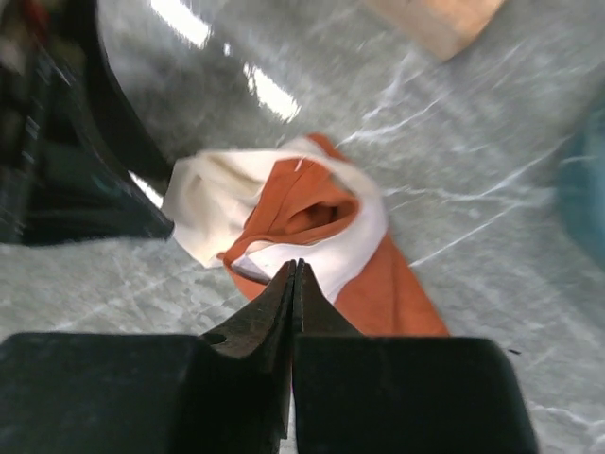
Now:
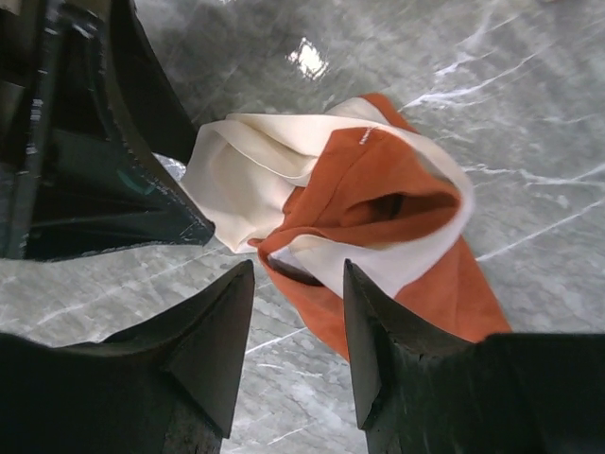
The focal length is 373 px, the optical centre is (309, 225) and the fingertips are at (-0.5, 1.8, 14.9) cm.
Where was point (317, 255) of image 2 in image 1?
[267, 256]
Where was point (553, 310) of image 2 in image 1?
[478, 306]
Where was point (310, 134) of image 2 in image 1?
[260, 165]
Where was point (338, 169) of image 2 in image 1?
[281, 191]
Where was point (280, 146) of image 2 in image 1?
[238, 175]
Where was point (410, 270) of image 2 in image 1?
[344, 269]
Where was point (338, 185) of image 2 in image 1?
[283, 203]
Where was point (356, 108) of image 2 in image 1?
[300, 144]
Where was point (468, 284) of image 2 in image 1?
[401, 285]
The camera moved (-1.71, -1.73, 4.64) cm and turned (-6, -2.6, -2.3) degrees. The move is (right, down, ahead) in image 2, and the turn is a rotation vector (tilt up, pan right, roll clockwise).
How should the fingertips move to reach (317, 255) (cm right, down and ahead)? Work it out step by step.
Same point in image 1: (267, 256)
Lens distortion: small
Without the rotation = (267, 256) rotated by (6, 2.6, 2.3) degrees = (284, 215)
Shift in y = 215 - 255 = -40 px
Pixels from centre = 215 - 225 = -10 px
Depth = (focal length * move down - pixels from centre * move ahead) / shift = (373 * (-1.73) - (-10) * 4.64) / (-40) = (-645.29 - (-46.4)) / (-40) = -598.89 / (-40) = 15.0 cm
Right of the camera = (x - centre x) * depth / focal length = (317 - 309) * 15.0 / 373 = 0.3 cm
Down from the camera = (y - centre y) * depth / focal length = (255 - 225) * 15.0 / 373 = 1.2 cm
Offset = (right, down, depth) - fingertips = (0.3, 1.2, 15.0) - (-0.5, 1.8, 14.9) = (0.8, -0.6, 0.1) cm
Between the fingers? maybe
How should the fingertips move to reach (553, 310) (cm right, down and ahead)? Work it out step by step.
Same point in image 1: (478, 306)
Lens distortion: small
Without the rotation = (478, 306) rotated by (6, 2.6, 2.3) degrees = (493, 274)
Shift in x = 493 - 553 = -60 px
Pixels from centre = 493 - 309 = 184 px
Depth = (focal length * move right - pixels from centre * move ahead) / shift = (373 * (-1.71) - 184 * 4.64) / (-60) = (-637.83 - 853.76) / (-60) = -1491.59 / (-60) = 24.9 cm
Right of the camera ~ 16.5 cm
Down from the camera ~ 5.8 cm
Offset = (right, down, depth) - fingertips = (16.5, 5.8, 24.9) - (-0.5, 1.8, 14.9) = (17.0, 4.0, 10.0) cm
Between the fingers? no
